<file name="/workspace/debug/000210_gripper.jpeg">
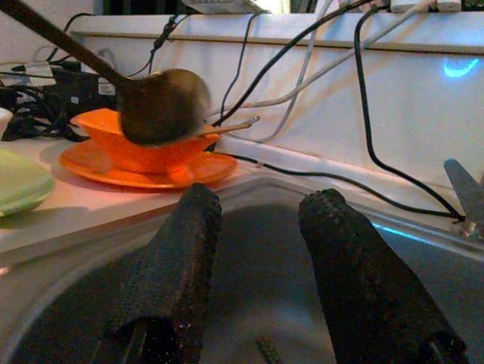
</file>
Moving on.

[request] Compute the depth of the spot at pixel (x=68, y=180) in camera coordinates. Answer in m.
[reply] 0.326 meters.
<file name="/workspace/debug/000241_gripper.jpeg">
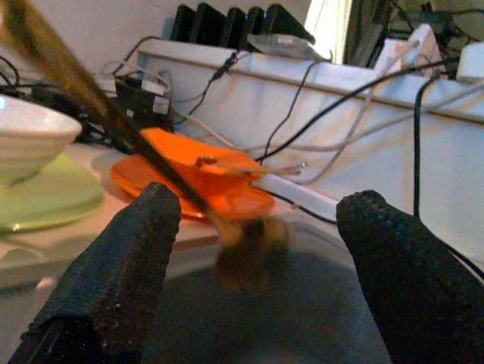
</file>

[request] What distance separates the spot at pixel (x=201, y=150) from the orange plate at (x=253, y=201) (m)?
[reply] 0.129 meters.
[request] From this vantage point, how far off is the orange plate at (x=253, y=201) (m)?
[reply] 0.406 meters.
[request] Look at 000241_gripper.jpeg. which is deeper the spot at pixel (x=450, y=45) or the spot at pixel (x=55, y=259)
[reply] The spot at pixel (x=450, y=45).
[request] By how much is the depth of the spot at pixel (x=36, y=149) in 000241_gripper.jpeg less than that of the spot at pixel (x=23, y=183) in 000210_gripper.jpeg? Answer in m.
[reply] 0.046 meters.
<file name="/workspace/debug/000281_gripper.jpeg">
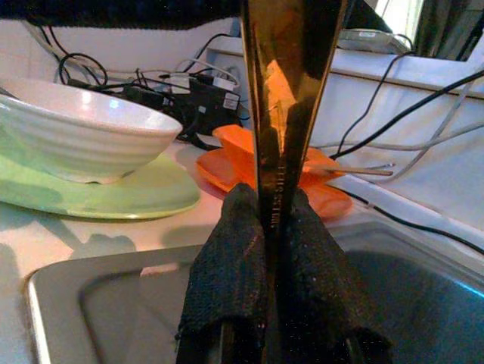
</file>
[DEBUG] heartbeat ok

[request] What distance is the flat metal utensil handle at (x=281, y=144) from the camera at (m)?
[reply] 0.069 meters.
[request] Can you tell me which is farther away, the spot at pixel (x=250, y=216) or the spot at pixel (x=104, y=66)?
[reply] The spot at pixel (x=104, y=66).
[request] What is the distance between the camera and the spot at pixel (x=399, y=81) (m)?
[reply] 0.464 meters.
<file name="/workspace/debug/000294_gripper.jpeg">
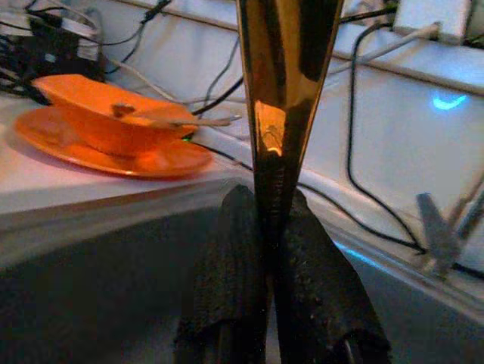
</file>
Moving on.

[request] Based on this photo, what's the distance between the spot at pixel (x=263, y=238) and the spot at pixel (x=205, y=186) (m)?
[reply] 0.294 meters.
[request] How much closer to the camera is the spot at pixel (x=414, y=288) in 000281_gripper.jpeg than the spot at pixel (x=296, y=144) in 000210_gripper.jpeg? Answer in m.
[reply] 0.144 meters.
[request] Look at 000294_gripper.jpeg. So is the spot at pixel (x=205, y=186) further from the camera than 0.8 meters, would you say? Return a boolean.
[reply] False
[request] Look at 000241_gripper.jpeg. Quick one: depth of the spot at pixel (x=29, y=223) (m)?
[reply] 0.216 meters.
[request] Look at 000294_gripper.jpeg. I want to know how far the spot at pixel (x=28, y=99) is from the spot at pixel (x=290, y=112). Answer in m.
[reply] 0.527 meters.
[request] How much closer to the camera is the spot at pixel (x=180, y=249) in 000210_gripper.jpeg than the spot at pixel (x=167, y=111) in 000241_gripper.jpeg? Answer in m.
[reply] 0.621 meters.
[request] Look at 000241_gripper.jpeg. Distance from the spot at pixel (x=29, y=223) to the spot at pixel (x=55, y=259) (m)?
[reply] 0.038 meters.
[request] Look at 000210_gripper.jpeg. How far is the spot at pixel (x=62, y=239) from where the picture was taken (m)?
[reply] 0.217 meters.
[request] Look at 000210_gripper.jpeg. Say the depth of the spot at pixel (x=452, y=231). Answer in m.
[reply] 0.344 meters.
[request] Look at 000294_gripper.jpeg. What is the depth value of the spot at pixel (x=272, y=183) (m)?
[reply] 0.070 meters.
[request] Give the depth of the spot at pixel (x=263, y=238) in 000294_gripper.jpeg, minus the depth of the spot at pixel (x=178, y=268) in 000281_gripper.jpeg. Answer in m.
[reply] -0.124 meters.
